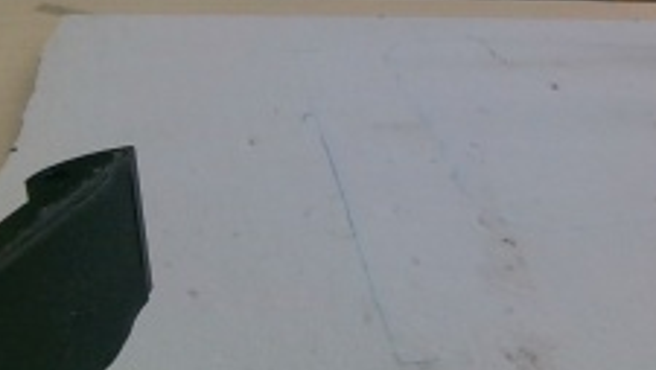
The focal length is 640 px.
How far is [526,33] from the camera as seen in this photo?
16.22 inches

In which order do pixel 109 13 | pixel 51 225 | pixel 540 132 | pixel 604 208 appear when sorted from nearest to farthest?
pixel 51 225
pixel 604 208
pixel 540 132
pixel 109 13

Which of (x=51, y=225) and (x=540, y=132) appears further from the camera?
(x=540, y=132)

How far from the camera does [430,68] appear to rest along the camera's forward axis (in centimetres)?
36.2

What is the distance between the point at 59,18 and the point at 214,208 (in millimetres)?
229

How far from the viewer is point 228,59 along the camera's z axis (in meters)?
0.35

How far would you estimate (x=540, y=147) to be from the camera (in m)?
0.31

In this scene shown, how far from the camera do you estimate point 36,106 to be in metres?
0.30

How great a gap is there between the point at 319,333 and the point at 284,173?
0.280 feet

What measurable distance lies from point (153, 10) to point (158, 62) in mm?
98

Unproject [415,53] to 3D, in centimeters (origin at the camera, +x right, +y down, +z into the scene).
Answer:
(5.3, -7.9, 37.3)

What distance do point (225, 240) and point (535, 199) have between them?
134 millimetres

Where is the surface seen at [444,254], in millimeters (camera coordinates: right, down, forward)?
(46, 27, 245)

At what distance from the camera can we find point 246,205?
0.852 feet

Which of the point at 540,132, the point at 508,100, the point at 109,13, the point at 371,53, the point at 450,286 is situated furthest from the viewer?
the point at 109,13

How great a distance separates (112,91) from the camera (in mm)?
317

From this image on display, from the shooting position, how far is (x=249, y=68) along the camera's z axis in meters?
0.35

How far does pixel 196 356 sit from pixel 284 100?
153 mm

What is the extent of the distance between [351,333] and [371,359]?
0.47 inches

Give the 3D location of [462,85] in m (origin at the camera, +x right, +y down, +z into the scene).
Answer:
(0.076, -0.056, 0.348)

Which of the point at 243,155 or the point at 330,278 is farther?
the point at 243,155

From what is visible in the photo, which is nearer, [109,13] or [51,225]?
[51,225]

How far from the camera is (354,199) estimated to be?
0.27 m
